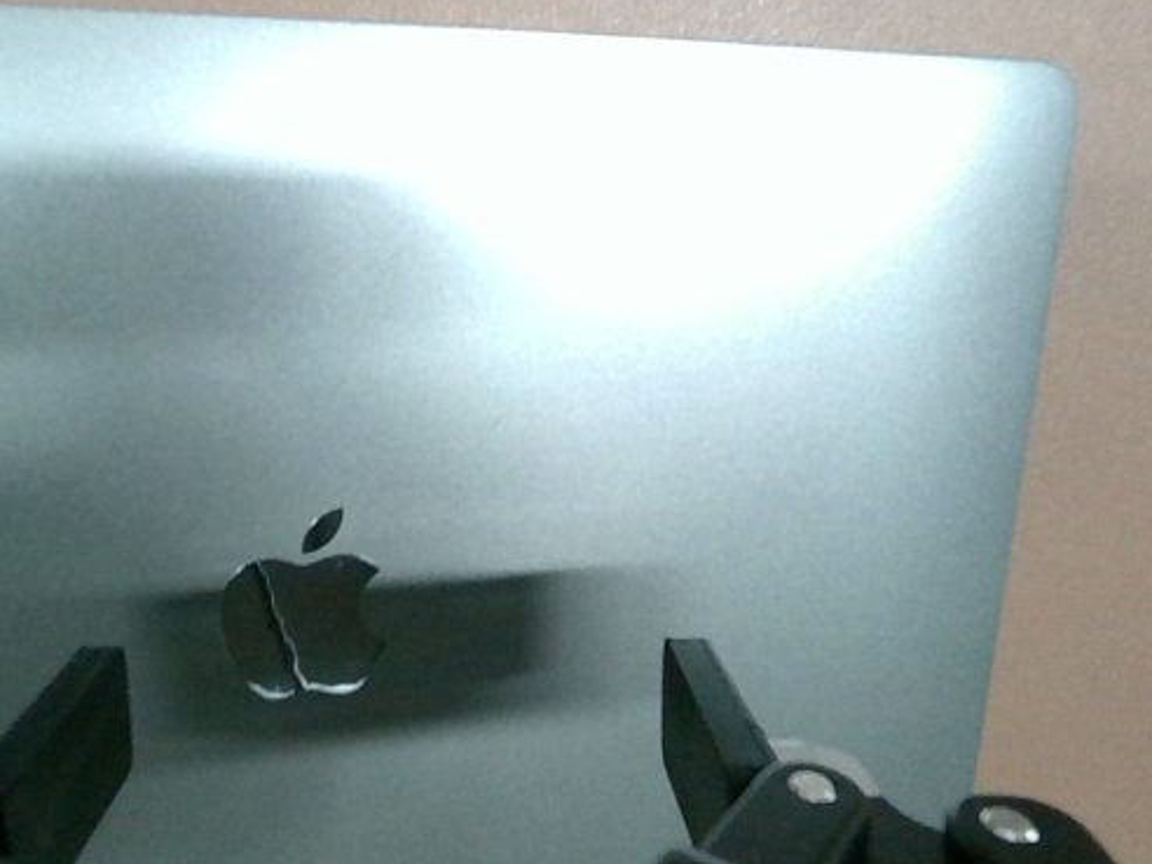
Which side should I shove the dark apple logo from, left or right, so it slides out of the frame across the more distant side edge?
Left.
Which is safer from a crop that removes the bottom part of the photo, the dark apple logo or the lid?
The lid.
